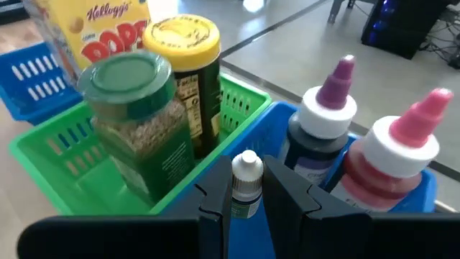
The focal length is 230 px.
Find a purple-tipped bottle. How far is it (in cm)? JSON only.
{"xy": [317, 137], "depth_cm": 12.7}
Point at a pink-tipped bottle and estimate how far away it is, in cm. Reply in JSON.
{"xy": [387, 157], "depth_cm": 10.5}
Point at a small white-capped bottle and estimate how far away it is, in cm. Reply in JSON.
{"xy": [246, 162], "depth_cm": 9.4}
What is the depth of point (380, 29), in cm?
205.2
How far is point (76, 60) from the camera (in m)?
0.183
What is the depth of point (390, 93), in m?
1.692
